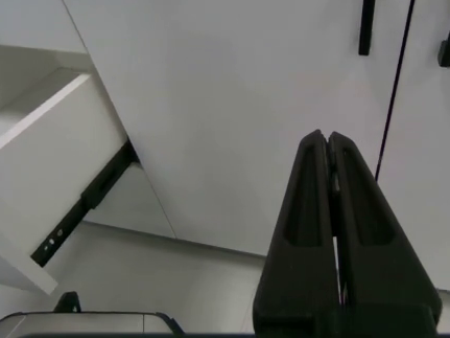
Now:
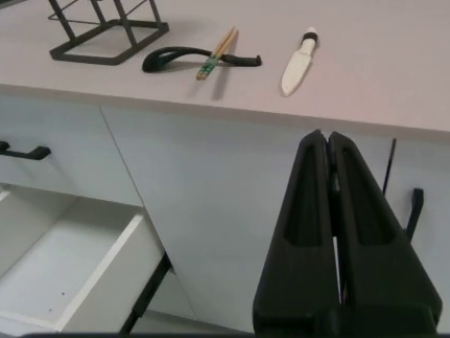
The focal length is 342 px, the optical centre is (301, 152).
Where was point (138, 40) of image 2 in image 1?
out of view
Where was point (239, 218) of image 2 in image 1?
[211, 55]
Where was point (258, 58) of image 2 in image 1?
out of view
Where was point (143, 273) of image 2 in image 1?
[96, 154]
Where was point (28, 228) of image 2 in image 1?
out of view
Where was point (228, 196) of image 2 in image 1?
[193, 12]
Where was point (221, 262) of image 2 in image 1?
[195, 142]
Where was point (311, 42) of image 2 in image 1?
out of view
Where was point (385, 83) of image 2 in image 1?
out of view
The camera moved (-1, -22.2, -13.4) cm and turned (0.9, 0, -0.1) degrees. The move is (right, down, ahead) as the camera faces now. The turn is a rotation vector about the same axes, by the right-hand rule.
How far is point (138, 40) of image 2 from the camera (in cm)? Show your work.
Match in image 1: out of view, so can't triangulate
Depth ~ 55.4 cm
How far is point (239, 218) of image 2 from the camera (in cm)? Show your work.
Match in image 1: (211, 55)
Lens distortion: small
Corrected for the turn = (211, 55) rotated by (-0.9, 0, 0.1) degrees = (212, 61)
Parallax in y = 61 - 218 = -157 px
Pixels from centre = 61 - 152 = -91 px
Depth = (focal length * move down - pixels from centre * move ahead) / parallax = (342 * (-22.2) - (-91) * (-13.4)) / (-157) = (-7592.4 - 1219.4) / (-157) = -8811.8 / (-157) = 56.1 cm
